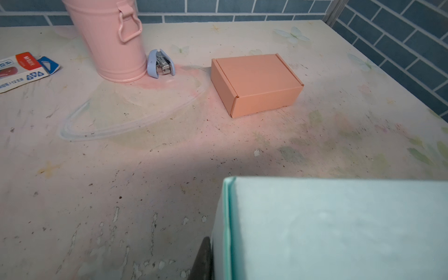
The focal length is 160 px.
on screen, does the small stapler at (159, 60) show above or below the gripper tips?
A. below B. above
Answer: B
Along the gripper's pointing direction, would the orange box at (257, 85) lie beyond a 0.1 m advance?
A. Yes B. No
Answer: A
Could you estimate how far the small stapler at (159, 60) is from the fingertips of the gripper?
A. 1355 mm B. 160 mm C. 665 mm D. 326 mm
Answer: D
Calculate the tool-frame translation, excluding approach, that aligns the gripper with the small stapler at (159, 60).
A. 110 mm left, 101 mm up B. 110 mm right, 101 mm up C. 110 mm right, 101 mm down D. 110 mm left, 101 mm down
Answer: A
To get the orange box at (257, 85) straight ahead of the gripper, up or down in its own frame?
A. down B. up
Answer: B
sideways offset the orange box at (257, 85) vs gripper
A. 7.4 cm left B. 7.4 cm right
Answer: B
